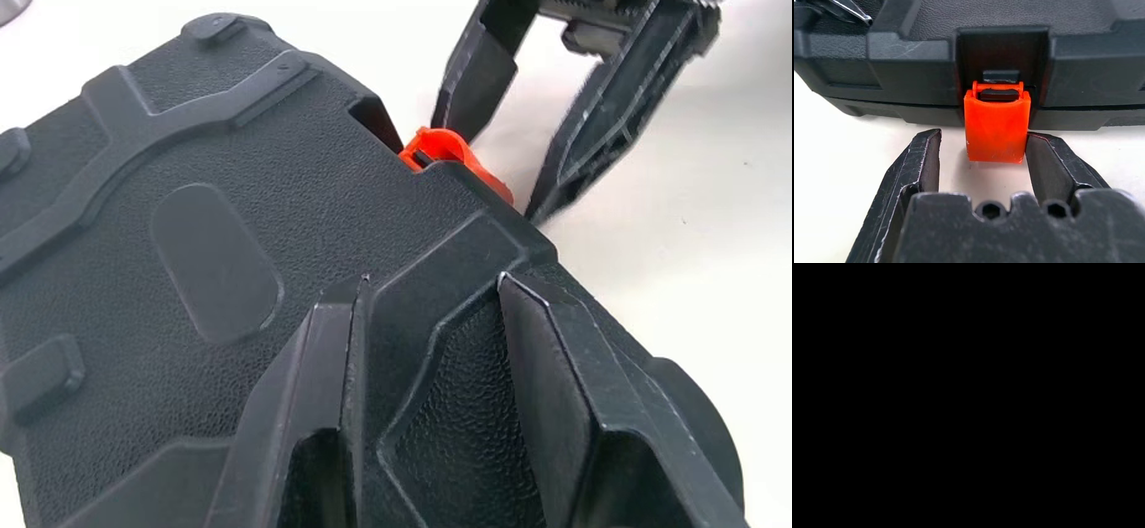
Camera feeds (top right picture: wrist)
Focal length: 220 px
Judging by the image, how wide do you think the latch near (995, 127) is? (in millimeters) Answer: Approximately 28 millimeters.
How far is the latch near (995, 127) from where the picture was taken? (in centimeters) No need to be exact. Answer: Around 10 centimeters.
